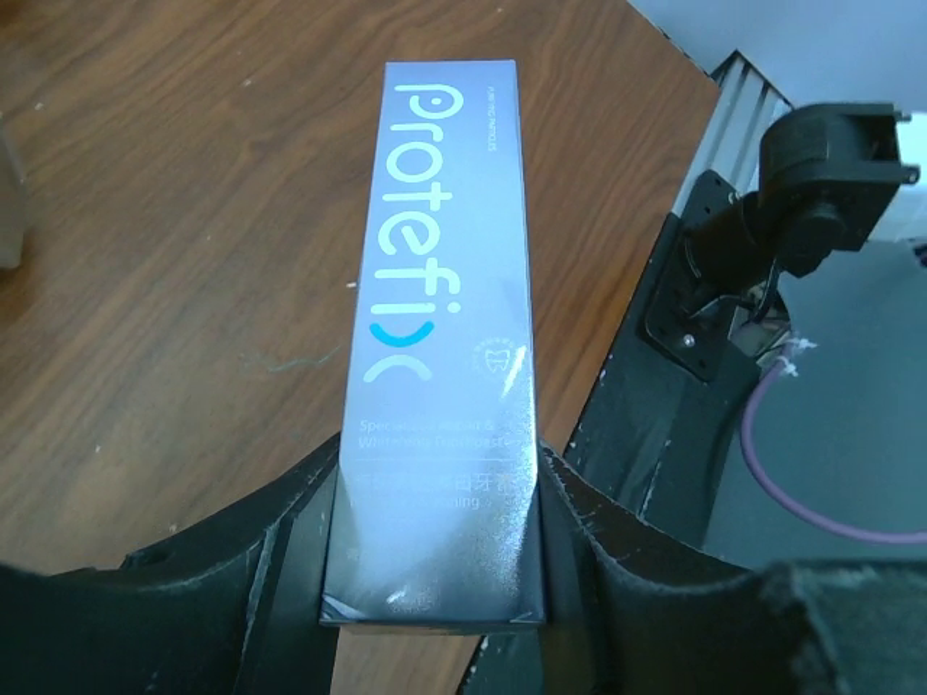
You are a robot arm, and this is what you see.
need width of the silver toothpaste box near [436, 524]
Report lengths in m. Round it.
0.04
